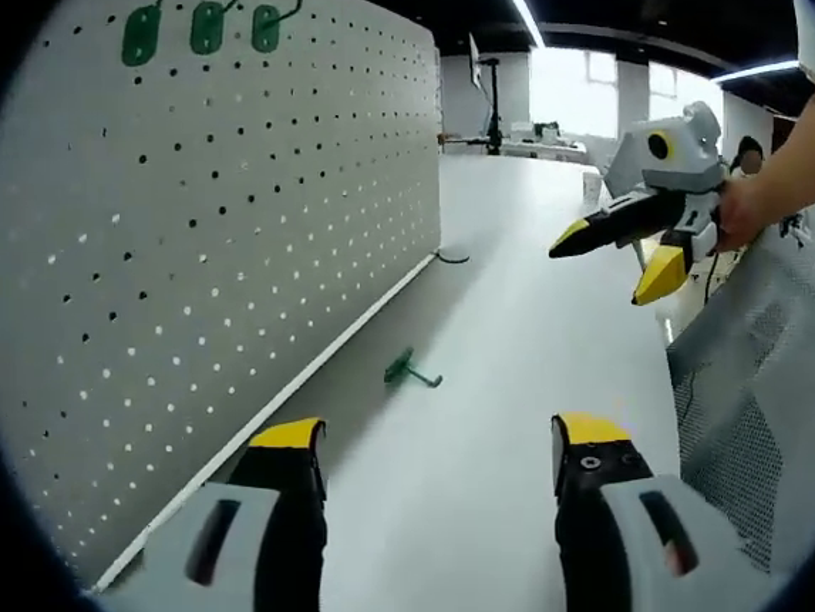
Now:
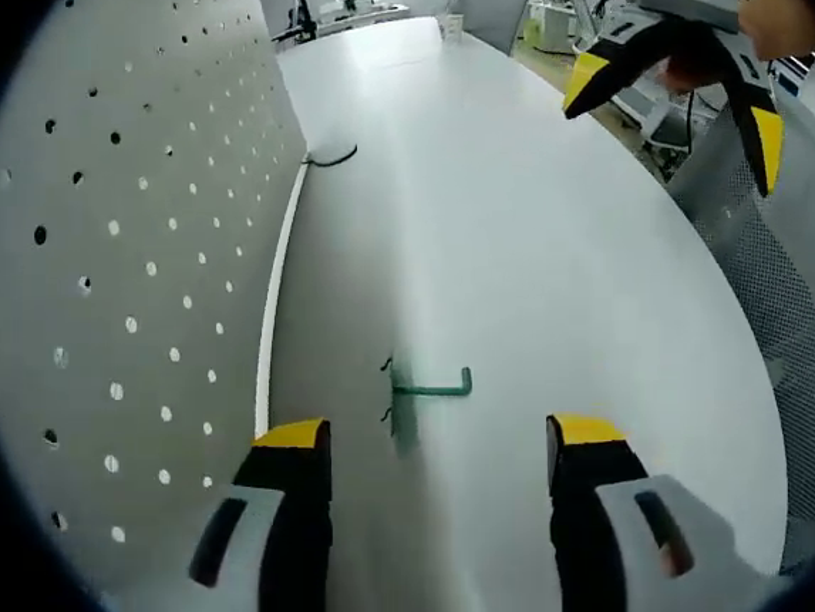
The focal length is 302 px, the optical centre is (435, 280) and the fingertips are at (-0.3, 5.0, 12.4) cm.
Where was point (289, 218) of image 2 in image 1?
[395, 290]
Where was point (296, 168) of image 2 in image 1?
[423, 255]
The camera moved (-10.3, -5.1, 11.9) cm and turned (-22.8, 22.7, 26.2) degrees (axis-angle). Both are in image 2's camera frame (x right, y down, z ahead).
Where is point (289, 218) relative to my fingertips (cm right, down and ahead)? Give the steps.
In image 1: (395, 290)
Lens distortion: too large to triangulate
Estimated depth ~ 23.3 cm
Right of the camera ~ -12.5 cm
Down from the camera ~ -5.3 cm
Offset = (right, down, depth) - fingertips = (-12.5, -5.3, 23.3) - (-0.3, 5.0, 12.4) = (-12.2, -10.3, 10.9) cm
Would closing now pinch that exact spot? no
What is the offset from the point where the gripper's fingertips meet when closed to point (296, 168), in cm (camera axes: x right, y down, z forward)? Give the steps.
In image 1: (423, 255)
Lens distortion: too large to triangulate
Estimated depth ~ 26.1 cm
Right of the camera ~ -13.8 cm
Down from the camera ~ -11.1 cm
Offset = (right, down, depth) - fingertips = (-13.8, -11.1, 26.1) - (-0.3, 5.0, 12.4) = (-13.5, -16.1, 13.7) cm
Would closing now pinch that exact spot? no
